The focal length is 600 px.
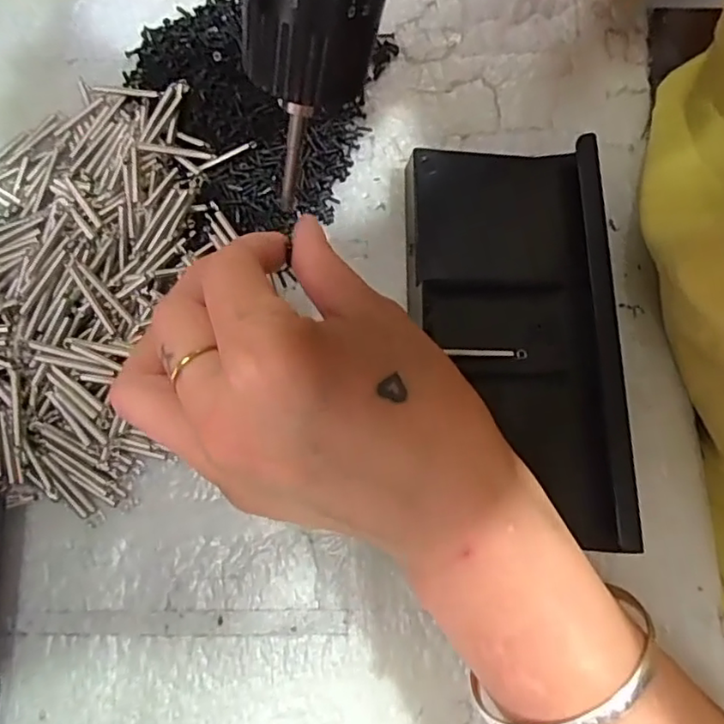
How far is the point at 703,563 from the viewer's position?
9.21 inches

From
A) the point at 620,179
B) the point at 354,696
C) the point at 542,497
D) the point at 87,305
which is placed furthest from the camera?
the point at 620,179

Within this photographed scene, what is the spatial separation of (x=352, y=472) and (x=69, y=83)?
0.254m

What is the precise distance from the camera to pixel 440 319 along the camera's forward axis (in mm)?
242

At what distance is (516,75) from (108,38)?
202 mm

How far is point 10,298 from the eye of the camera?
0.249 meters

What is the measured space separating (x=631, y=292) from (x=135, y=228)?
0.215 metres

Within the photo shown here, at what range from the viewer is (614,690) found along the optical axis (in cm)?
15.4

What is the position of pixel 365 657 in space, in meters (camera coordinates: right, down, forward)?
(0.001, 0.112, 0.227)

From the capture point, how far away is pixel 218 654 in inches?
8.94

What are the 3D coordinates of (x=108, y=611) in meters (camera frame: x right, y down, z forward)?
(-0.099, 0.097, 0.233)

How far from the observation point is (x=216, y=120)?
0.880 feet

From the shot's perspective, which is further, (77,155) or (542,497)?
(77,155)

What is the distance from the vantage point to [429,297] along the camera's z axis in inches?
9.55

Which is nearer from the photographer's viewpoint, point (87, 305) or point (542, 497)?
point (542, 497)

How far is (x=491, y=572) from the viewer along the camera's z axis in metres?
0.159

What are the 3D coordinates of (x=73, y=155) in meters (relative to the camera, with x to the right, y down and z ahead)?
(-0.132, -0.094, 0.274)

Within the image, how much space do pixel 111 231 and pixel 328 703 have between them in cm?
20.6

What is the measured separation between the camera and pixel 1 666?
22.8cm

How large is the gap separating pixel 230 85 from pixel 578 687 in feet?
0.871

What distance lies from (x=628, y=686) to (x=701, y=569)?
0.328 ft

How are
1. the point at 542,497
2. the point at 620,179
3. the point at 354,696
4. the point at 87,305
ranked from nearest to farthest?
the point at 542,497, the point at 354,696, the point at 87,305, the point at 620,179

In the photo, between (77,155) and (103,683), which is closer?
(103,683)
